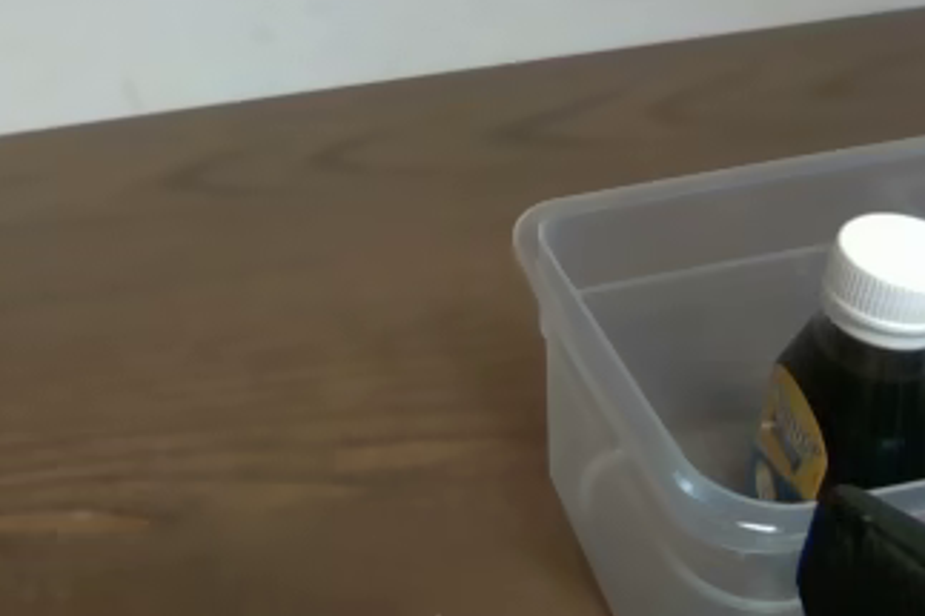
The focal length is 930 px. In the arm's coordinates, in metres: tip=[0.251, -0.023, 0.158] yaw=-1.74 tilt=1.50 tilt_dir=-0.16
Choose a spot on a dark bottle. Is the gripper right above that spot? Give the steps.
Dark bottle: pixel (851, 425)
Where the gripper would land: below the image
Offset right in the image ≈ 0.120 m
Offset up in the image ≈ 0.106 m
Image right, in the arm's axes = (cos(yaw), sin(yaw)) = (cos(-1.74), sin(-1.74)) = (-0.168, -0.986)
Image up, in the arm's axes = (-sin(yaw), cos(yaw)) = (0.986, -0.168)
Move = offset right × image right + offset up × image up = 0.120 × (-0.168, -0.986) + 0.106 × (0.986, -0.168) = (0.084, -0.136) m
Target = tip + move = (0.251, -0.023) + (0.084, -0.136) = (0.335, -0.159) m
Distance to move = √(0.084² + (-0.136)²) = 0.160 m
Lined up (within 0.02 m)? 0.160 ≥ 0.02, so no
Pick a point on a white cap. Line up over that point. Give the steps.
White cap: pixel (894, 282)
Where the gripper would land: below the image
Offset right in the image ≈ 0.123 m
Offset up in the image ≈ 0.109 m
Image right, in the arm's axes = (cos(yaw), sin(yaw)) = (cos(-1.74), sin(-1.74)) = (-0.168, -0.986)
Image up, in the arm's axes = (-sin(yaw), cos(yaw)) = (0.986, -0.168)
Move = offset right × image right + offset up × image up = 0.123 × (-0.168, -0.986) + 0.109 × (0.986, -0.168) = (0.087, -0.140) m
Target = tip + move = (0.251, -0.023) + (0.087, -0.140) = (0.338, -0.163) m
Distance to move = √(0.087² + (-0.140)²) = 0.165 m
Lined up before moving (within 0.02 m)? 0.165 ≥ 0.02, so no
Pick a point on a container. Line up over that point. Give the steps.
Container: pixel (671, 267)
Where the gripper would land: below the image
Offset right in the image ≈ 0.099 m
Offset up in the image ≈ 0.184 m
Image right, in the arm's axes = (cos(yaw), sin(yaw)) = (cos(-1.74), sin(-1.74)) = (-0.168, -0.986)
Image up, in the arm's axes = (-sin(yaw), cos(yaw)) = (0.986, -0.168)
Move = offset right × image right + offset up × image up = 0.099 × (-0.168, -0.986) + 0.184 × (0.986, -0.168) = (0.165, -0.129) m
Target = tip + move = (0.251, -0.023) + (0.165, -0.129) = (0.416, -0.152) m
Distance to move = √(0.165² + (-0.129)²) = 0.209 m
Lined up before moving (within 0.02 m)? 0.209 ≥ 0.02, so no
